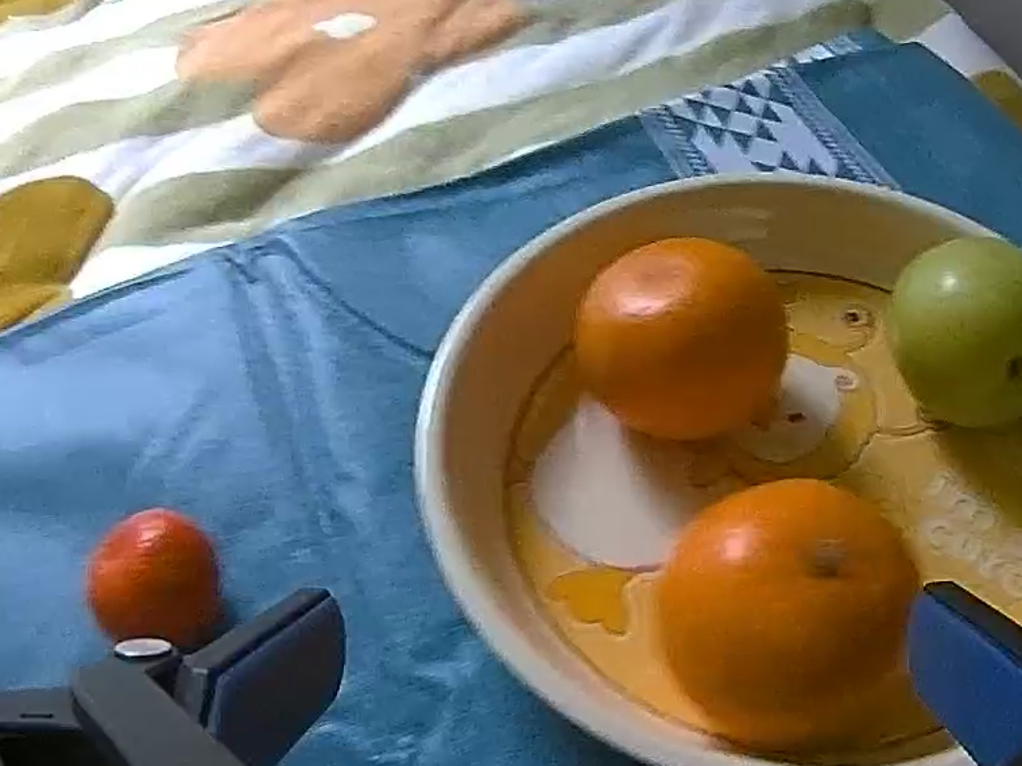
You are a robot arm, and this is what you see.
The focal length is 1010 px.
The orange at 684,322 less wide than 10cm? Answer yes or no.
yes

